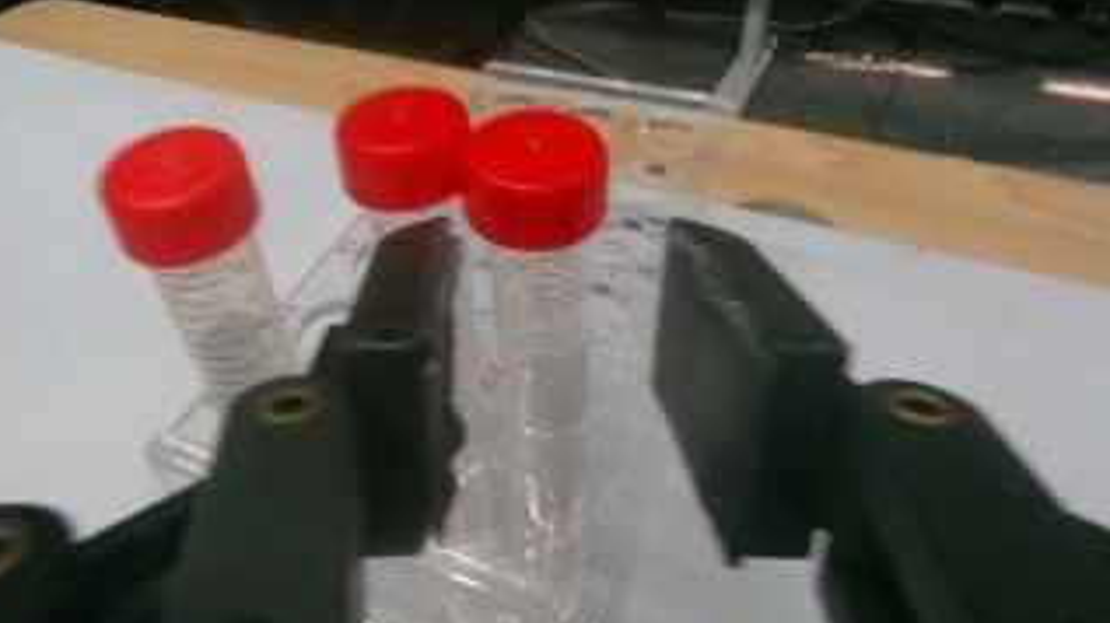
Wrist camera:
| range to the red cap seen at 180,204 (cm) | 10 |
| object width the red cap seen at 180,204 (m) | 0.02 |
